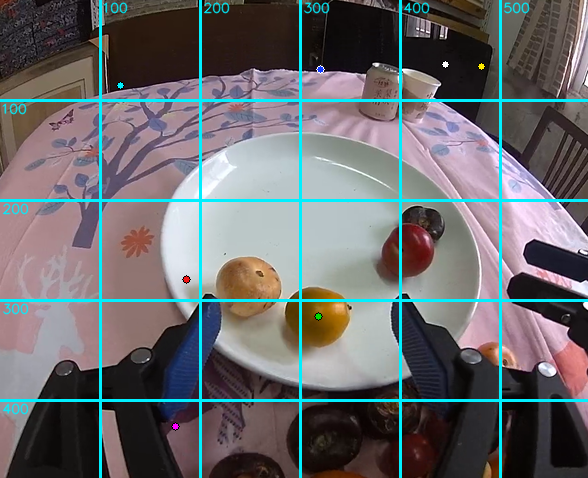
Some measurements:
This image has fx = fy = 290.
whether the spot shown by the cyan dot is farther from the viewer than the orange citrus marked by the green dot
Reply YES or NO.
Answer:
YES
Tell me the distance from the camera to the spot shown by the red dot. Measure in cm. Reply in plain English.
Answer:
About 17.7 centimeters.
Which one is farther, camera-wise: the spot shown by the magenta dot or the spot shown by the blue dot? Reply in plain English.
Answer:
The spot shown by the blue dot is farther.
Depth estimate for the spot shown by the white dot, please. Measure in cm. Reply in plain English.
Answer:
Looks like 105.2 centimeters.
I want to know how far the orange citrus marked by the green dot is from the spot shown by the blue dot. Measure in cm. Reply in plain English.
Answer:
I'd say 115.9 centimeters.
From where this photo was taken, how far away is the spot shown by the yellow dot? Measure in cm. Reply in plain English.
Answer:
Looks like 106.9 centimeters.
